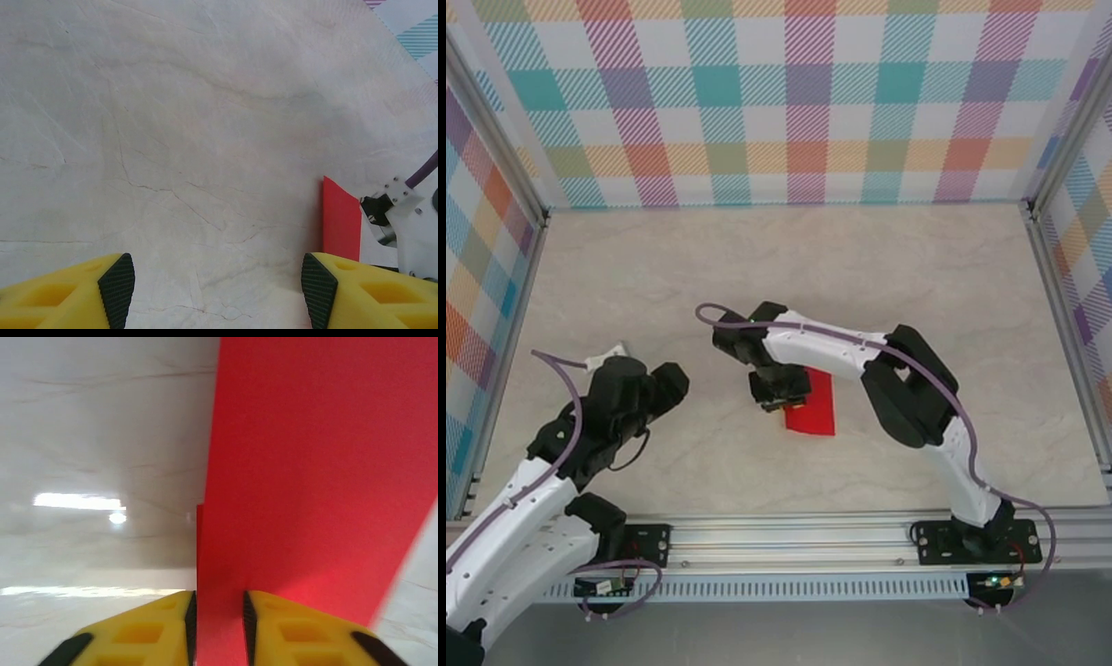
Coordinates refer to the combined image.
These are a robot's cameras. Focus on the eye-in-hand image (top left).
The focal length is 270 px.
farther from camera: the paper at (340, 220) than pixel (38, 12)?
yes

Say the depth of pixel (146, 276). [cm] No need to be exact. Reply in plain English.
Judging by eye, pixel (146, 276) is 20 centimeters from the camera.

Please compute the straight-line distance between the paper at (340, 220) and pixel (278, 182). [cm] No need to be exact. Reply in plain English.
The estimated distance from pixel (278, 182) to the paper at (340, 220) is 10 centimeters.

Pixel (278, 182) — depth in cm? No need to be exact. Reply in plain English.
The range from the camera to pixel (278, 182) is 29 centimeters.

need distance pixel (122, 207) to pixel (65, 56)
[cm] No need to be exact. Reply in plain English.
The estimated distance from pixel (65, 56) to pixel (122, 207) is 12 centimeters.

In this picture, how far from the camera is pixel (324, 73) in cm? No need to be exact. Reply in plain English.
The estimated depth of pixel (324, 73) from the camera is 38 centimeters.

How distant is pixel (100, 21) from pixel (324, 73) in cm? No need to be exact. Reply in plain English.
Measured point to point, pixel (324, 73) and pixel (100, 21) are 30 centimeters apart.

